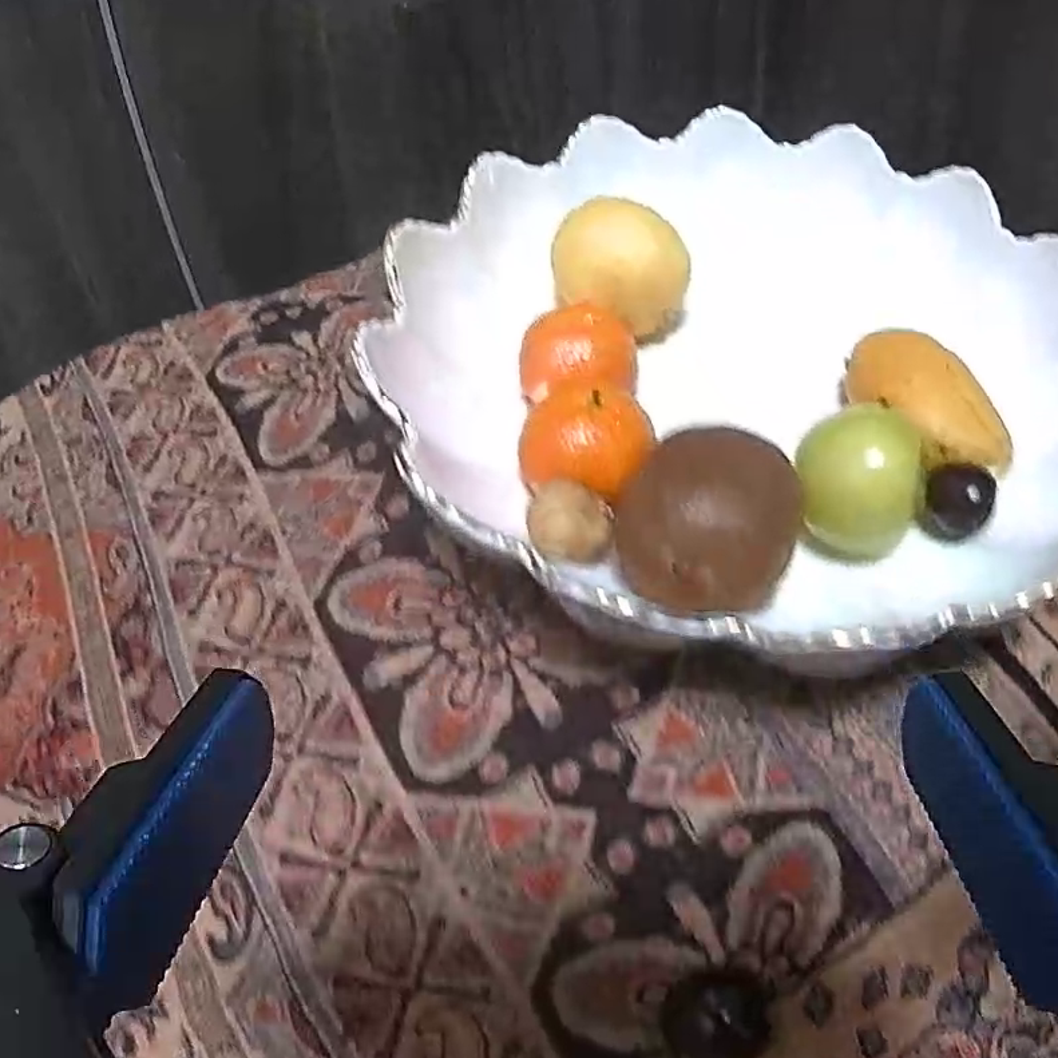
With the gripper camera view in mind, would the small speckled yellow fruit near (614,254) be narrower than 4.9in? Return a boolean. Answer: True
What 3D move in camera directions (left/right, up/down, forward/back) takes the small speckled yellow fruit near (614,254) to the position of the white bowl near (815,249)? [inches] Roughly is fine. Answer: 4in to the right / 1in up / 2in forward.
